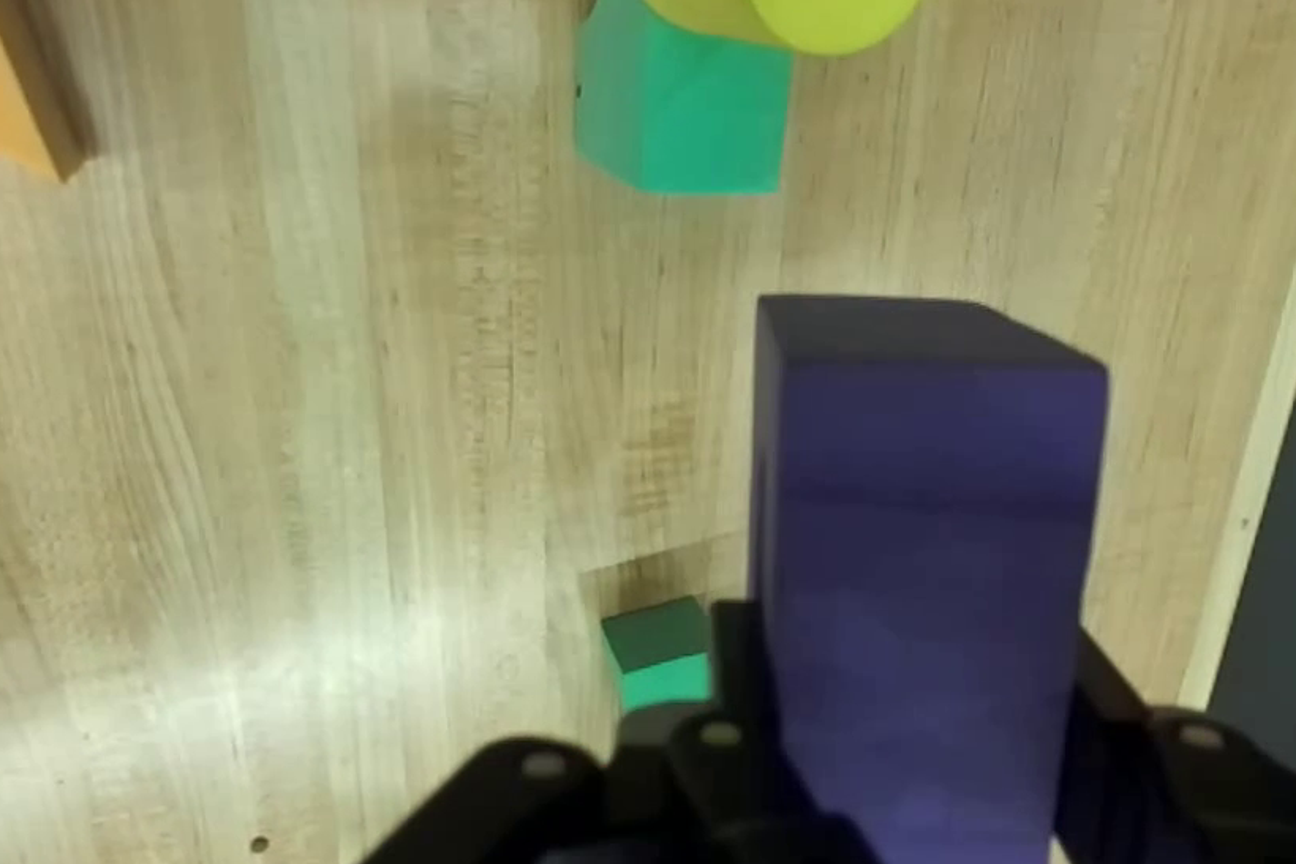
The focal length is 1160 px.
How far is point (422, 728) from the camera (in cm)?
42.5
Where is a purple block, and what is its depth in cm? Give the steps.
Pixel: (928, 408)
Edge pixels: (763, 612), (1078, 625)
Span in pixels = √((1078 − 763)² + (625 − 612)²) = 315 px
Physical span ≈ 3.9 cm
Distance = focal length × physical span / span in pixels = 1160 × 3.9 / 315 = 14.4 cm
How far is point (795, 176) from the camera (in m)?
0.377
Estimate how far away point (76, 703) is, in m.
0.381
